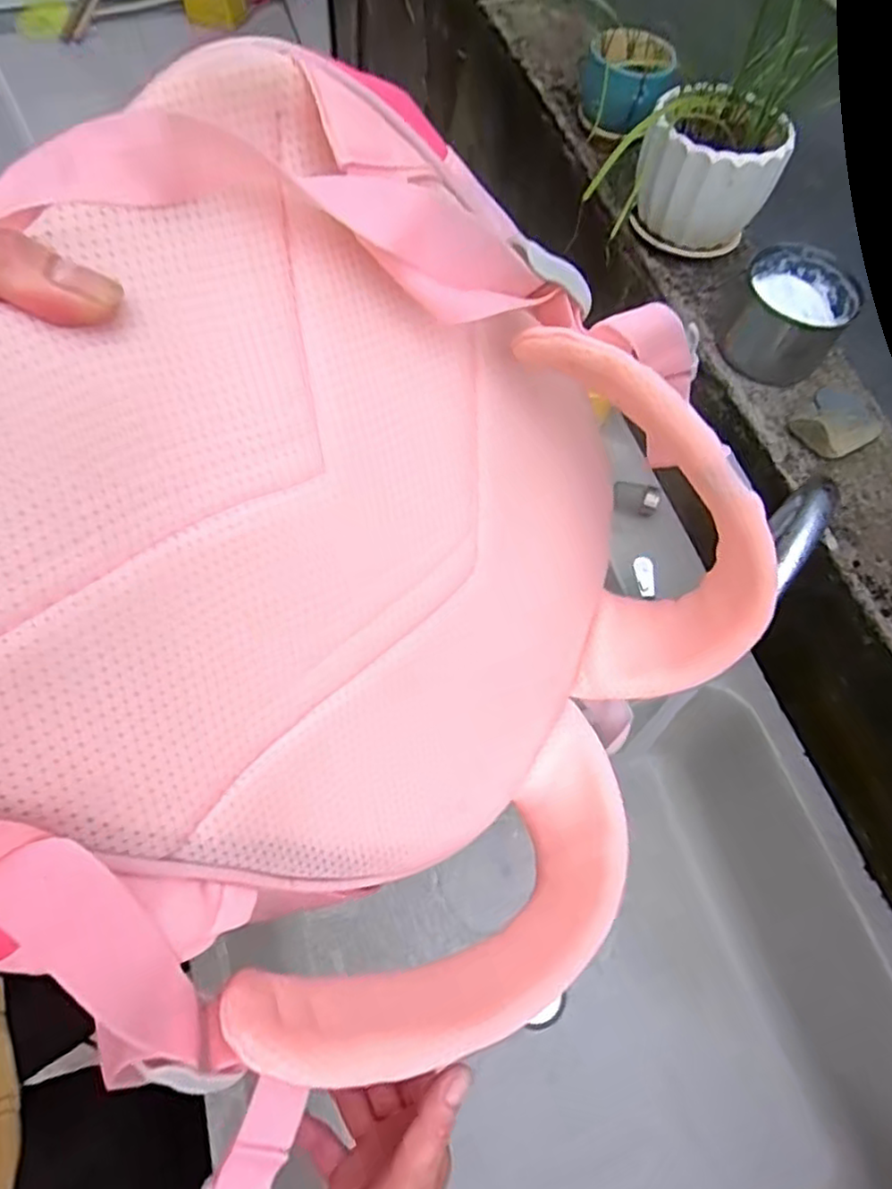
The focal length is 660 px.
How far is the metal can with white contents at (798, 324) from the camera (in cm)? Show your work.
Opposite edges: (830, 256), (739, 374)
True span ~ 14.1 cm
Span in pixels = sqrt((830 - 739)**2 + (374 - 256)**2) = 149 px
Distance = focal length * true span / span in pixels = 660 * 14.1 / 149 = 62.5 cm
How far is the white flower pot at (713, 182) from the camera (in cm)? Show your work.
Opposite edges: (636, 161), (790, 161)
True span ~ 15.4 cm
Span in pixels = 790 - 636 = 154 px
Distance = focal length * true span / span in pixels = 660 * 15.4 / 154 = 66.0 cm
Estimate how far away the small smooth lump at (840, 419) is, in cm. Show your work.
Opposite edges: (810, 451), (867, 397)
True span ~ 7.1 cm
Span in pixels = sqrt((867 - 810)**2 + (451 - 397)**2) = 79 px
Distance = focal length * true span / span in pixels = 660 * 7.1 / 79 = 59.3 cm
